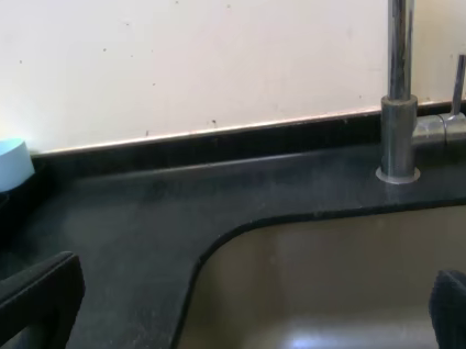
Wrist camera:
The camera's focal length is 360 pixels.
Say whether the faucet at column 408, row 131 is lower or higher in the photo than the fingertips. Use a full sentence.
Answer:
The faucet at column 408, row 131 is higher in the photo.
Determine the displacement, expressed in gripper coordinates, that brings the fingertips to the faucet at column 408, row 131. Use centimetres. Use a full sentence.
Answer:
Move the gripper 15.1 cm right, 7.7 cm down and 27.1 cm forward.
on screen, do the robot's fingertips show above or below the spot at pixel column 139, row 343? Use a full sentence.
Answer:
The robot's fingertips appear above the spot at pixel column 139, row 343 in the 2D image.
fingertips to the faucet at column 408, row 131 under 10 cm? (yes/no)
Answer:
No.
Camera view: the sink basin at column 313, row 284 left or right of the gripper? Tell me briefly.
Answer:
That's right.
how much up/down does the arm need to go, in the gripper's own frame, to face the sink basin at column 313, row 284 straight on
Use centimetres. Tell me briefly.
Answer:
Estimate: 24.0 cm down.
